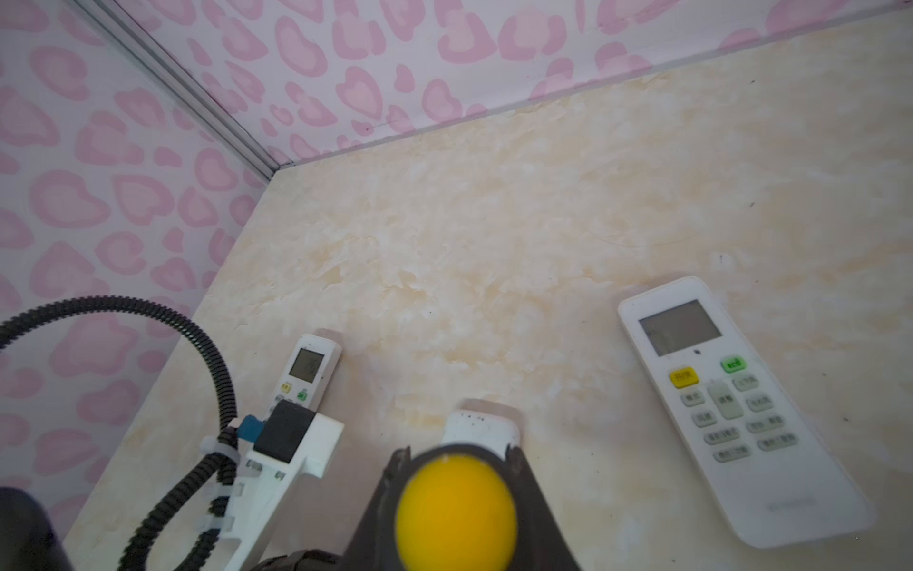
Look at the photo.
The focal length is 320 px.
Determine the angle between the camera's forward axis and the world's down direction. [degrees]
38°
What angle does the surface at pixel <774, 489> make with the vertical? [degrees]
87°
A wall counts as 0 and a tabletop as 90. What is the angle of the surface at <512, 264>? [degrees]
90°
